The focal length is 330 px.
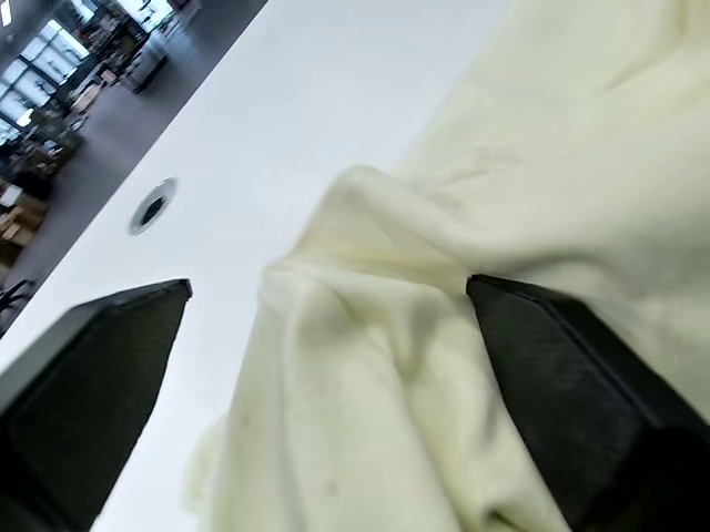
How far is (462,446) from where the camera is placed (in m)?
0.07

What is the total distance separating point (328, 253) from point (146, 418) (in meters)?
0.06

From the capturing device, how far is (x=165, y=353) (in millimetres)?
86

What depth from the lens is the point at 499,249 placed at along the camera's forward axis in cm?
9.2

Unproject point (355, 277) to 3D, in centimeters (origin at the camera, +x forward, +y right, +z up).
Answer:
(9.6, 0.0, 0.1)

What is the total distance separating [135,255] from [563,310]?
1.093 ft

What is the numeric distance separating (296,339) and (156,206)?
307 millimetres

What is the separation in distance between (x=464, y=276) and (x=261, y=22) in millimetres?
472

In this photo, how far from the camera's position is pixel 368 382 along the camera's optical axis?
82 millimetres

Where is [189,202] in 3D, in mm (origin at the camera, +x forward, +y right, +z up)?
(292, -144, 69)

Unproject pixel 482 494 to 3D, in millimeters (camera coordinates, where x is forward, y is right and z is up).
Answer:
(68, 26, -43)

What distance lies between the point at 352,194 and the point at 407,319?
4.5 cm

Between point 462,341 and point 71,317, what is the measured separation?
84mm

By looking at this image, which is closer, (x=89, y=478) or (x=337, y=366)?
(x=89, y=478)

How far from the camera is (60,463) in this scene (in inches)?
2.08

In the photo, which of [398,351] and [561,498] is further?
[398,351]

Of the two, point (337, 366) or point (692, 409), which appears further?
point (337, 366)

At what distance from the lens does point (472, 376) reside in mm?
80

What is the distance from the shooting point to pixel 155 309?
82mm

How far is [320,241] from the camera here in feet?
0.36

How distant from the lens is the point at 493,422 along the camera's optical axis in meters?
0.07
